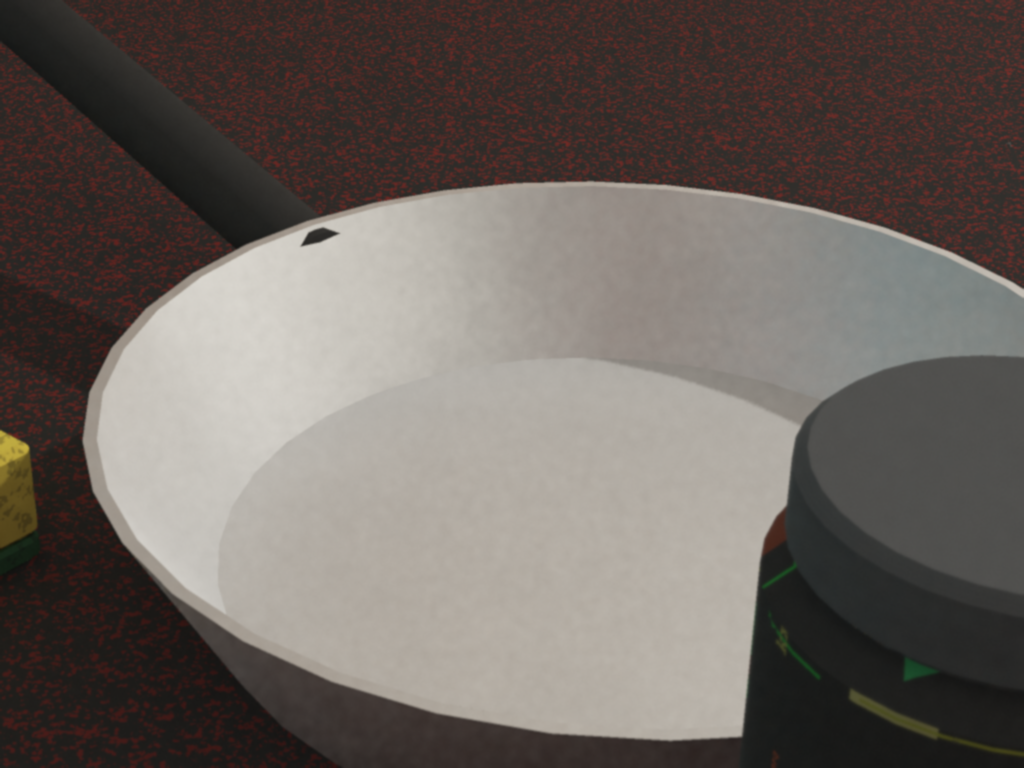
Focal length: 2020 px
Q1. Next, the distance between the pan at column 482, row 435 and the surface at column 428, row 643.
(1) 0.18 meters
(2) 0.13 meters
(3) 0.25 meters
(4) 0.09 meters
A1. (4) 0.09 meters

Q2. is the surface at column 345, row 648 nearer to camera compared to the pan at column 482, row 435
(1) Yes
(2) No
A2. (1) Yes

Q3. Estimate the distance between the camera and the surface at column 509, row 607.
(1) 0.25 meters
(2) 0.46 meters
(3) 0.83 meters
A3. (2) 0.46 meters

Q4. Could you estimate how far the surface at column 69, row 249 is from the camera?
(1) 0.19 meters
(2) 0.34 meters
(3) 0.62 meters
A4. (3) 0.62 meters

